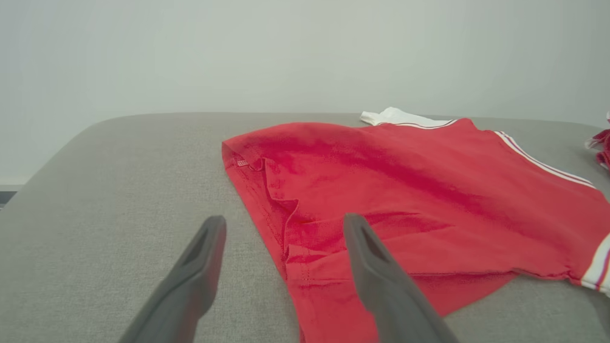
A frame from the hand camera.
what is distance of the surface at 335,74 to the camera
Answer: 71 centimeters
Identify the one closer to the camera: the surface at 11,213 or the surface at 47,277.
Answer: the surface at 47,277
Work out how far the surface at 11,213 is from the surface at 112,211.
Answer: 12 centimeters
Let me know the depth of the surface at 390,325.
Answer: 7 centimeters
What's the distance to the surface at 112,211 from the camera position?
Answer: 30 centimeters
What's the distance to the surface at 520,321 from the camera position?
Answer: 25 centimeters
